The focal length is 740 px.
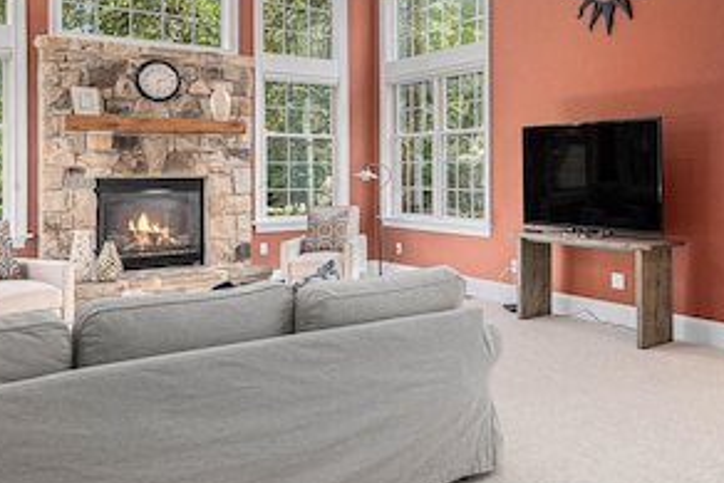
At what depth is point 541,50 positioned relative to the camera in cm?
579

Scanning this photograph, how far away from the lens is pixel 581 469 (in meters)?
2.91

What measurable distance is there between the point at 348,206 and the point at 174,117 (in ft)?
5.77

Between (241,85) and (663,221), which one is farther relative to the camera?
(241,85)

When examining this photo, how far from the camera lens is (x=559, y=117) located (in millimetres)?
5680

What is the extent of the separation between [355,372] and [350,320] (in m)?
0.18

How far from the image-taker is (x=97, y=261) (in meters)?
6.77

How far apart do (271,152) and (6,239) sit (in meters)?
2.72

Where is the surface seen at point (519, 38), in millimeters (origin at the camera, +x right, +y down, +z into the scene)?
(1318, -1706, 6007)

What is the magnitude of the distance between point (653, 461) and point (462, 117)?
4.48m

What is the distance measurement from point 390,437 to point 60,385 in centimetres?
101

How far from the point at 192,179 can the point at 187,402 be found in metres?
5.22

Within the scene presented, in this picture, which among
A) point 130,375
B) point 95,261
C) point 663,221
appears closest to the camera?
point 130,375

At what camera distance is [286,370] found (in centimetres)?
243

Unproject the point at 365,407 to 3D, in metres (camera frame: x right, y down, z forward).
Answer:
(0.03, 0.54, 2.55)

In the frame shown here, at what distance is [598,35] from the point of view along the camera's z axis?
524 cm

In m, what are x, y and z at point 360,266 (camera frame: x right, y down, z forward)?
(0.03, 0.24, 7.87)

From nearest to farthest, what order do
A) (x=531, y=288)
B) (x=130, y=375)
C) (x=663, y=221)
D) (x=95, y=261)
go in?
(x=130, y=375) → (x=663, y=221) → (x=531, y=288) → (x=95, y=261)

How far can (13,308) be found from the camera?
5.48 metres

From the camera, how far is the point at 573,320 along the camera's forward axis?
554 cm

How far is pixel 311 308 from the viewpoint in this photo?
257 centimetres

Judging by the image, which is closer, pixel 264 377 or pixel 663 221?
pixel 264 377

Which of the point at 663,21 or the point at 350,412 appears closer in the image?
the point at 350,412
